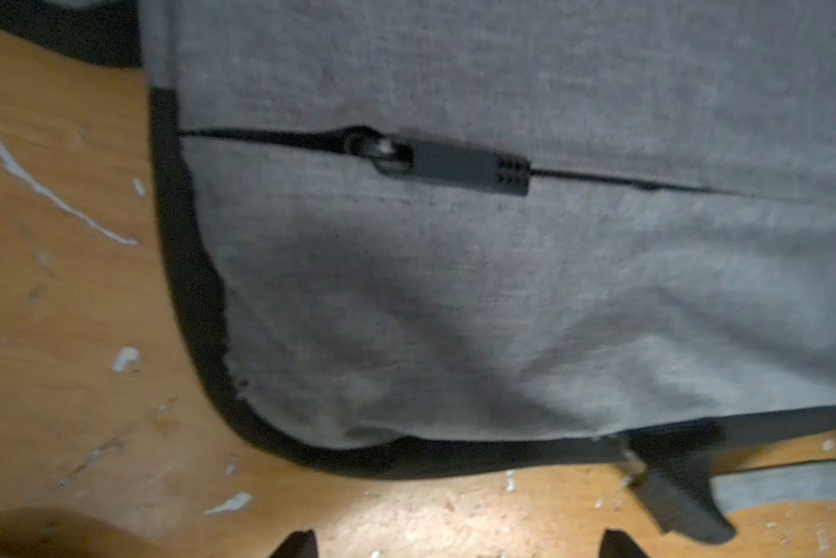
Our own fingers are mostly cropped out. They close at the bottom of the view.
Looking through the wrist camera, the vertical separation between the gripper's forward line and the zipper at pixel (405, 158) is 3 in up.
